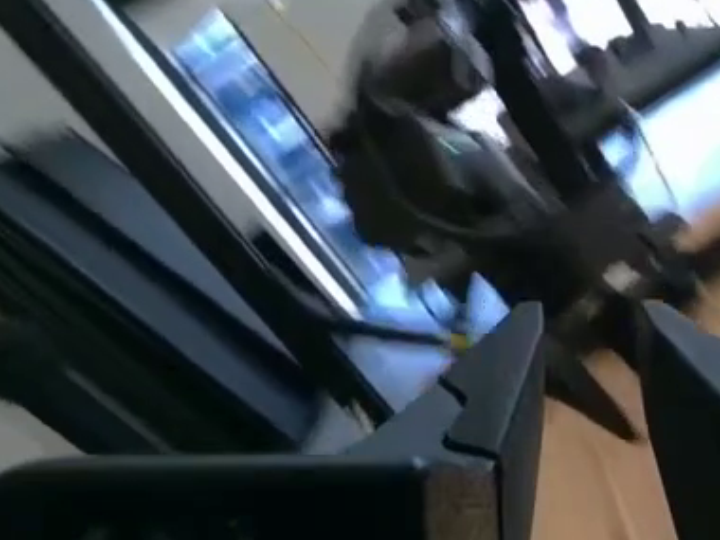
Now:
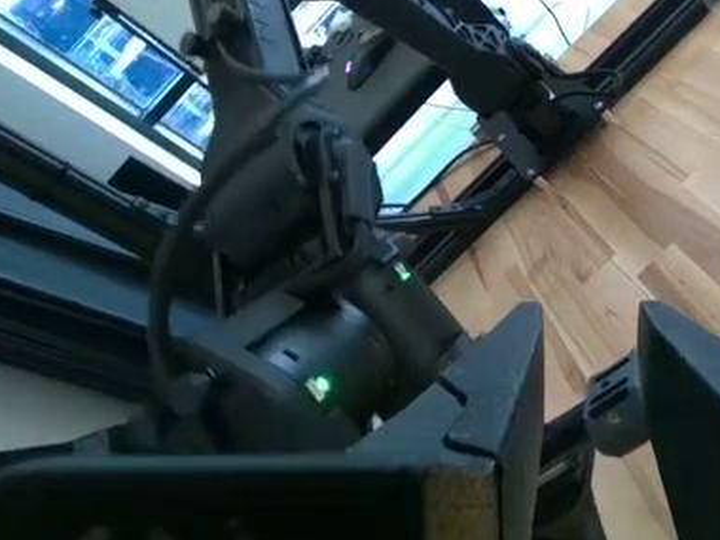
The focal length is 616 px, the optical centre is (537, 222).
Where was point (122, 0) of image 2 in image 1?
[298, 95]
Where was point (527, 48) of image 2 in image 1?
[641, 216]
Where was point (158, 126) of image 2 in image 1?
[289, 201]
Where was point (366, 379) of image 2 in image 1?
hidden
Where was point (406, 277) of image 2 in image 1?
hidden
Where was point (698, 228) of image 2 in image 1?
out of view
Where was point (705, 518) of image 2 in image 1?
on the gripper
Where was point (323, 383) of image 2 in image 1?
hidden
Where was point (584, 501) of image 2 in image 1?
out of view
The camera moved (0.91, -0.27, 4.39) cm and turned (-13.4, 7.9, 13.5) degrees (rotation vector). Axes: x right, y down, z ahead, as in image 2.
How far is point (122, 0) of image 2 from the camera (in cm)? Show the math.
In image 1: (298, 95)
Lens distortion: small
Corrected for the turn = (298, 95) rotated by (13.4, -7.9, -13.5) degrees = (127, 1)
Parallax in x = 127 - 122 = 5 px, too small to triangulate
Estimated depth ≈ 277.7 cm
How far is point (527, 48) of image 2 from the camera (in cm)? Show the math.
In image 1: (641, 216)
Lens distortion: small
Corrected for the turn = (641, 216) rotated by (13.4, -7.9, -13.5) degrees = (536, 56)
Parallax in x = 536 - 527 = 9 px, too small to triangulate
Estimated depth ≈ 66.4 cm
